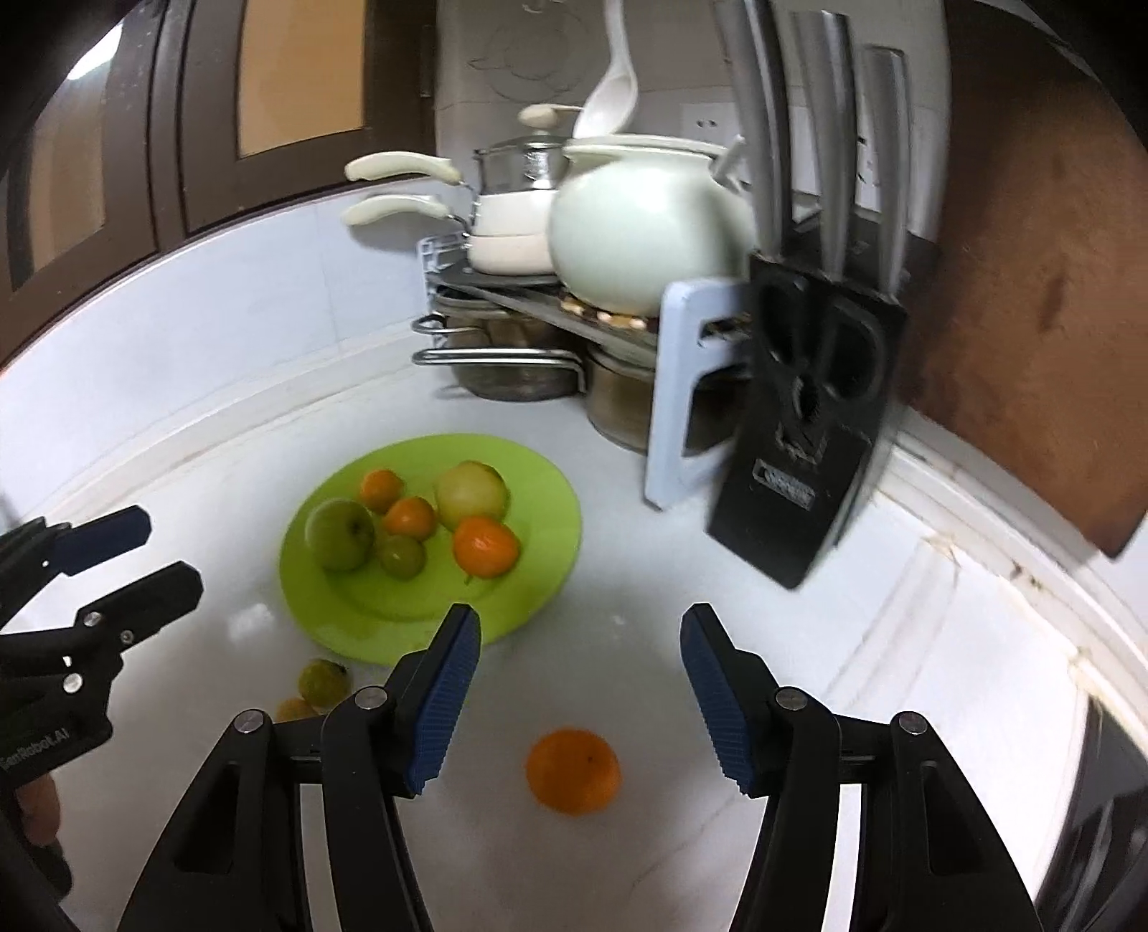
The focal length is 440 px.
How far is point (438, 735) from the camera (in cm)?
7.8
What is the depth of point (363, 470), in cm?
34.3
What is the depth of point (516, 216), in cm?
35.0
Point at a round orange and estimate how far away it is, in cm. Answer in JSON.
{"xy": [572, 768], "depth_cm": 15.9}
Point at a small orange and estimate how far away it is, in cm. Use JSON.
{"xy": [484, 545], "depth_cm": 25.5}
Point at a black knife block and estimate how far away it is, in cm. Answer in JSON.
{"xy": [787, 502], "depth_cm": 25.0}
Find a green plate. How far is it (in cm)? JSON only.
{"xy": [368, 616], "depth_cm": 24.2}
